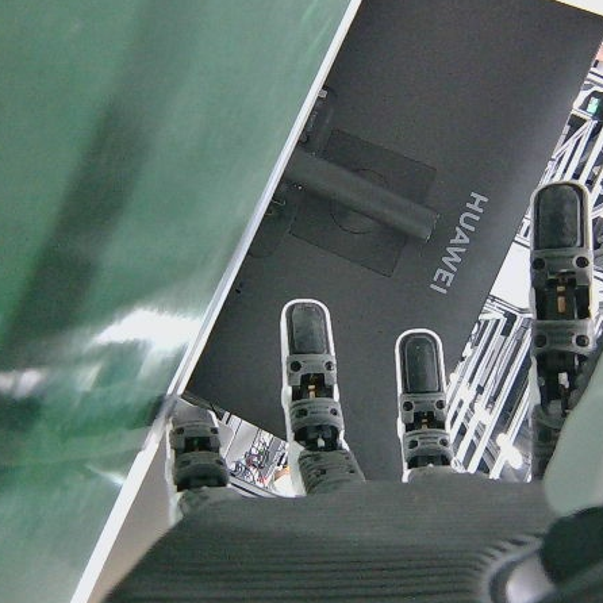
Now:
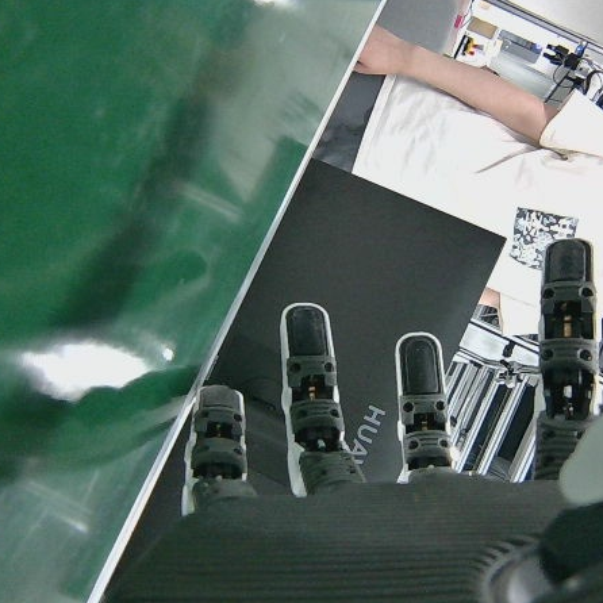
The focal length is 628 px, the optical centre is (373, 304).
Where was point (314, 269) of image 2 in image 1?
[412, 61]
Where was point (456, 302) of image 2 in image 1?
[559, 85]
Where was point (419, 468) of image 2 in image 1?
on the gripper
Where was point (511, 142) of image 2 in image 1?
hidden
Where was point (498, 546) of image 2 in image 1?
on the gripper
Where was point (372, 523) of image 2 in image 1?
on the gripper
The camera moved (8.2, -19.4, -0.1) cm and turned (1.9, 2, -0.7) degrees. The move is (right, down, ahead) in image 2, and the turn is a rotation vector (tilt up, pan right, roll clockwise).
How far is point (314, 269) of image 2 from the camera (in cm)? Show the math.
Match in image 1: (412, 61)
Lens distortion: small
Corrected for the turn = (412, 61) rotated by (-1.9, -2, 0.7) degrees = (392, 85)
Shift in y = 85 - 269 = -184 px
Pixels from centre = 85 - 304 = -219 px
Depth = (focal length · move down - pixels from centre · move ahead) / shift = (628 · (-19.4) - (-219) · (-0.1)) / (-184) = (-12183.2 - 21.9) / (-184) = -12205.1 / (-184) = 66.3 cm
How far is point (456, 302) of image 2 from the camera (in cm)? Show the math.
Match in image 1: (559, 85)
Lens distortion: small
Corrected for the turn = (559, 85) rotated by (-1.9, -2, 0.7) degrees = (536, 112)
Shift in y = 112 - 302 = -190 px
Pixels from centre = 112 - 304 = -192 px
Depth = (focal length · move down - pixels from centre · move ahead) / shift = (628 · (-19.4) - (-192) · (-0.1)) / (-190) = (-12183.2 - 19.2) / (-190) = -12202.4 / (-190) = 64.2 cm
